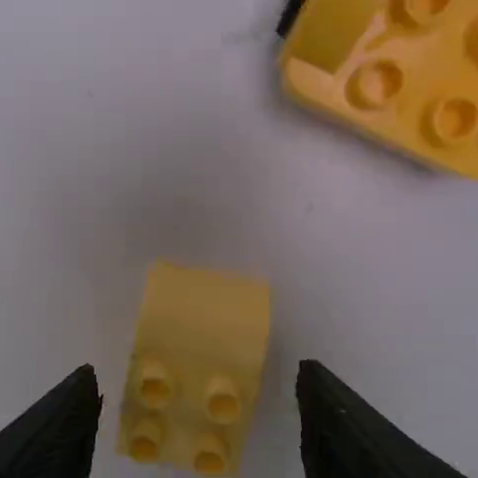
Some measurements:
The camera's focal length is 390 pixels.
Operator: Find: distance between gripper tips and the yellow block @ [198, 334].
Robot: approximately 1.5 centimeters
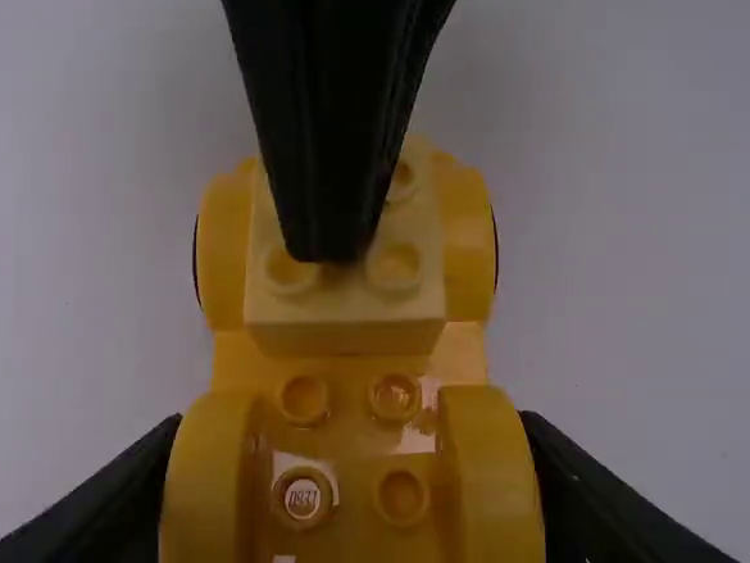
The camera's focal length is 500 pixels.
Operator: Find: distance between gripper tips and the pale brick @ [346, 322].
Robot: approximately 3.0 centimeters
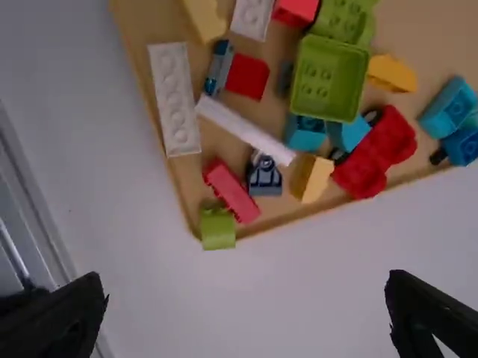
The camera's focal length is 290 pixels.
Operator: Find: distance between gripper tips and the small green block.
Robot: approximately 18.7 centimeters
